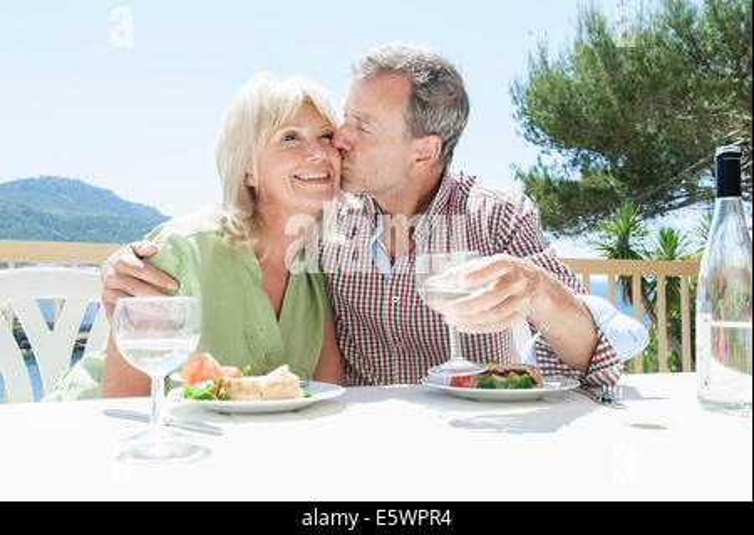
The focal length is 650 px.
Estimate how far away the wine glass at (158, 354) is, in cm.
77.8
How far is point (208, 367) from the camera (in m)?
1.102
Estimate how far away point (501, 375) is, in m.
1.123
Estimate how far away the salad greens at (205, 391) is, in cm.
101.2
